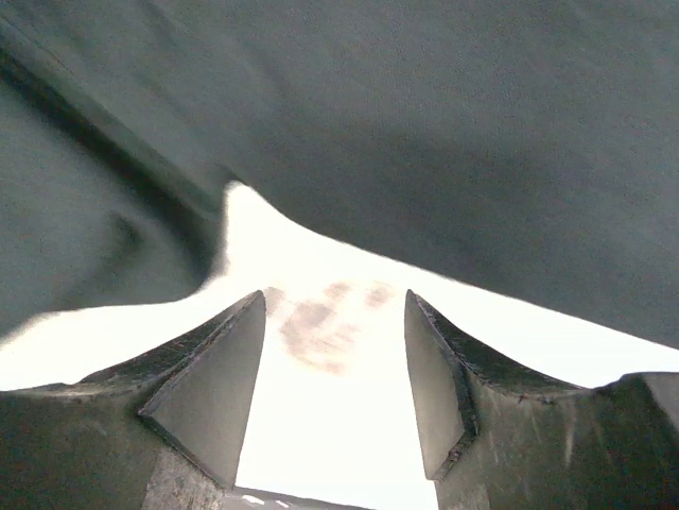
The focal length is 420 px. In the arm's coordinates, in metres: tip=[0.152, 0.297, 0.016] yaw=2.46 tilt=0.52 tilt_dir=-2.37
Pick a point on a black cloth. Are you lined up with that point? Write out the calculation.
Black cloth: at (486, 143)
Going straight down, the gripper lands at: (332, 294)
Offset right in the image ~ 0.052 m
Offset up in the image ~ 0.055 m
Image right, in the arm's axes = (cos(yaw), sin(yaw)) = (cos(2.46), sin(2.46)) = (-0.777, 0.630)
Image up, in the arm's axes = (-sin(yaw), cos(yaw)) = (-0.630, -0.777)
Move = offset right * image right + offset up * image up = 0.052 * (-0.777, 0.630) + 0.055 * (-0.630, -0.777) = (-0.075, -0.010) m
Goal = tip + move = (0.152, 0.297) + (-0.075, -0.010) = (0.077, 0.287) m
Length of the move = sqrt((-0.075)**2 + (-0.010)**2) = 0.076 m
Lined up (within 0.02 m)? 0.076 >= 0.02, so no
